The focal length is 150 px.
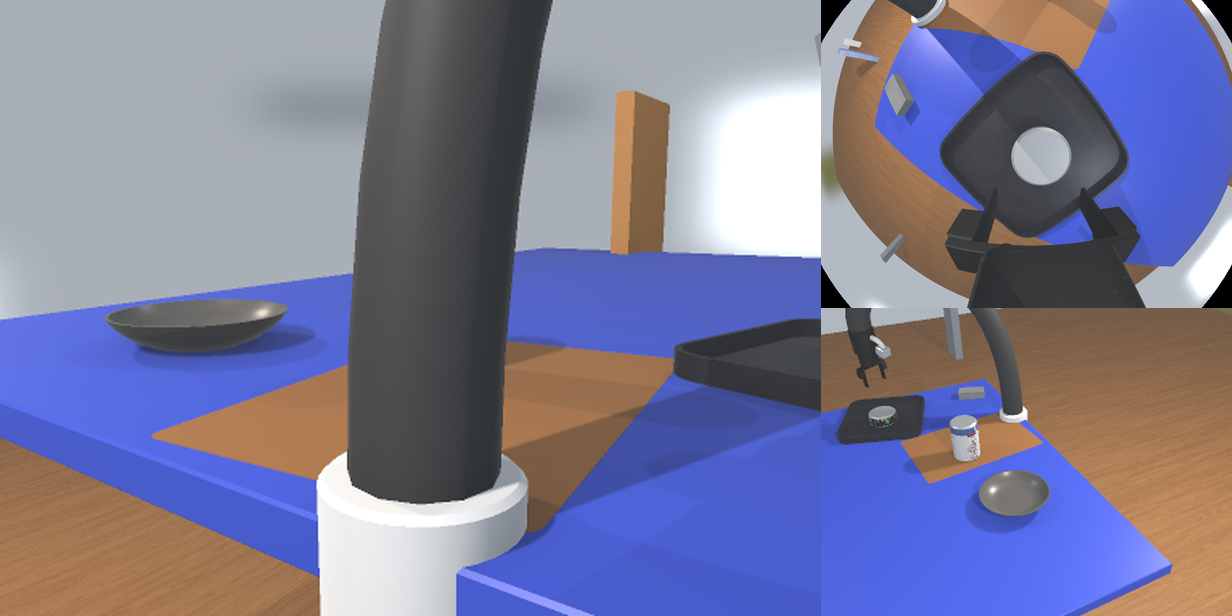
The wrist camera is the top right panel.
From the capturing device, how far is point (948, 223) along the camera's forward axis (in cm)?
137.9

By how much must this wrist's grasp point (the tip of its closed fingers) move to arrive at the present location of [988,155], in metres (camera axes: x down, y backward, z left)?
(-0.032, -0.129, 0.073)

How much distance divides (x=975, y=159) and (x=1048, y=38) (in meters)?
0.241

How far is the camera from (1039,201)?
0.831 feet

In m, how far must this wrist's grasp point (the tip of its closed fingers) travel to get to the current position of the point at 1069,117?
0.152

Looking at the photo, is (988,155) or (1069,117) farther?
(988,155)

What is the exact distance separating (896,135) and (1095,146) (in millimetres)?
418

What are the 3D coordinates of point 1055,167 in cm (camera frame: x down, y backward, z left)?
(1.9, -19.9, -4.0)

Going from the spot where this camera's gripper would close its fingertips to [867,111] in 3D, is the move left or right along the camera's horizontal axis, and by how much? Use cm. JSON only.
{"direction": "left", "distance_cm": 224.3}

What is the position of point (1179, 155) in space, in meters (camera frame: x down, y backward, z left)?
(0.005, -0.220, -0.388)

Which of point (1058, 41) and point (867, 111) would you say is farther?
point (867, 111)

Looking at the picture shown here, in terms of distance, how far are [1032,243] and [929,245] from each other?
163.0 centimetres

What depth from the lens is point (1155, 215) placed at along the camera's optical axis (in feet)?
0.862

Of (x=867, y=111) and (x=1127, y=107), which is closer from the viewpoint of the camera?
(x=1127, y=107)

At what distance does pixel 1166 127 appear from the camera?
0.682ft

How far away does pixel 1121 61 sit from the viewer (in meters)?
0.186

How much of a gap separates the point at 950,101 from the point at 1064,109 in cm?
19.3

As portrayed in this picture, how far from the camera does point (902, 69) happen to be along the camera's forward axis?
19.9cm

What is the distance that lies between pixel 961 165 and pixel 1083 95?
0.238m

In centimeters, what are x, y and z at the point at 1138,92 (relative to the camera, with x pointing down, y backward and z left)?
(-11.6, -19.7, -20.8)

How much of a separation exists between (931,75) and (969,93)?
0.324ft

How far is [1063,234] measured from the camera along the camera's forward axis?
0.277m

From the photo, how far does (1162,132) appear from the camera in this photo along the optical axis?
211 millimetres

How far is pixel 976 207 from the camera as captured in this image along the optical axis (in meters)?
0.267
